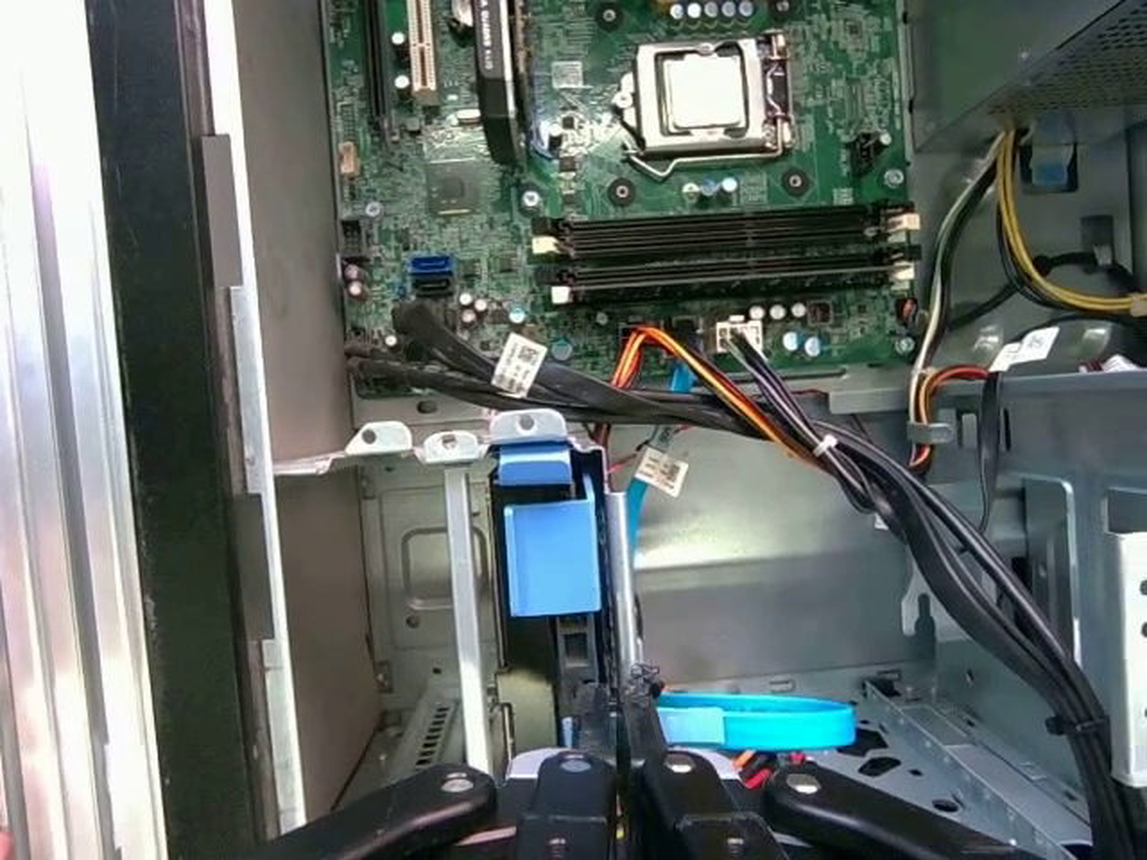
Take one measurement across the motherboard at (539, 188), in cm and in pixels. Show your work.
Physical size ≈ 24.5 cm
Opposite edges: (339, 188), (907, 188)
Size in the image = 907 − 339 = 568 px
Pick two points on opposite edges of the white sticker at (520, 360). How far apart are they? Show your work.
Physical size ≈ 1.9 cm
Opposite edges: (506, 390), (530, 340)
Size in the image = √((530 − 506)² + (390 − 340)²) = 55 px
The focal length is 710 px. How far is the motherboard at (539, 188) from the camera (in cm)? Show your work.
Distance from the camera = focal length × physical size / size in the image = 710 × 24.5 / 568 = 30.6 cm
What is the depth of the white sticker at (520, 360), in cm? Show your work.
Distance from the camera = focal length × physical size / size in the image = 710 × 1.9 / 55 = 24.5 cm
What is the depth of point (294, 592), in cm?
22.1
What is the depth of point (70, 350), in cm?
31.3
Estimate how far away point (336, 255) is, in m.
0.293
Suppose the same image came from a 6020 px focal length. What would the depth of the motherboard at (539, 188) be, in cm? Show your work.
Distance from the camera = focal length × physical size / size in the image = 6020 × 24.5 / 568 = 259.7 cm
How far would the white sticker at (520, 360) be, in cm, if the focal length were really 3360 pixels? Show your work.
Distance from the camera = focal length × physical size / size in the image = 3360 × 1.9 / 55 = 116.1 cm
